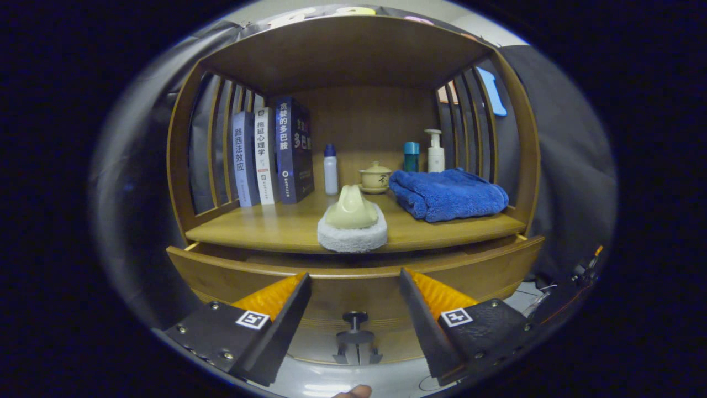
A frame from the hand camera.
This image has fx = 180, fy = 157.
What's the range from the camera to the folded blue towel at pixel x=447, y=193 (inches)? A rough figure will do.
I'd estimate 9 inches.
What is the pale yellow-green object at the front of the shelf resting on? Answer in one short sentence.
It is resting on a fluffy white pad.
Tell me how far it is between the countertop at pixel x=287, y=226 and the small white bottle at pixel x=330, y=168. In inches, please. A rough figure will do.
Estimated: 9 inches.
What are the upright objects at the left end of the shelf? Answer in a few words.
Three books
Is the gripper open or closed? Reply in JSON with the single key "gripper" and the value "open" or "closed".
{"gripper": "open"}
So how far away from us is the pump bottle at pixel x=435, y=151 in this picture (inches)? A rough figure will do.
The camera is 16 inches from the pump bottle at pixel x=435, y=151.
